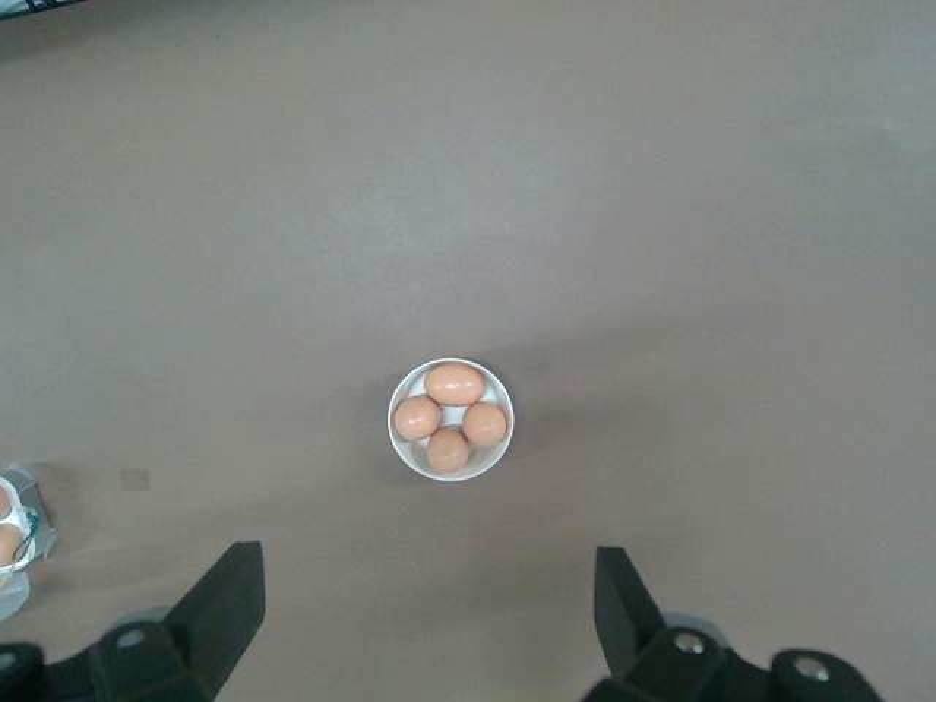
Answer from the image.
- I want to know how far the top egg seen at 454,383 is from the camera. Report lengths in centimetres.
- I'd estimate 53.6 cm.
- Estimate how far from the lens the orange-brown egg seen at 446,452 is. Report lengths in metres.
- Roughly 0.536 m.
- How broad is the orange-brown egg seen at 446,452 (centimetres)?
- The orange-brown egg seen at 446,452: about 3.9 cm.
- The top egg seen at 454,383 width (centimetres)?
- I'd estimate 5.4 cm.
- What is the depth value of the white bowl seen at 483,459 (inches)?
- The white bowl seen at 483,459 sits about 21.6 in away.
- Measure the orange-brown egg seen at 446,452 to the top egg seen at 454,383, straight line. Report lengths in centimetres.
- That's roughly 6.5 cm.
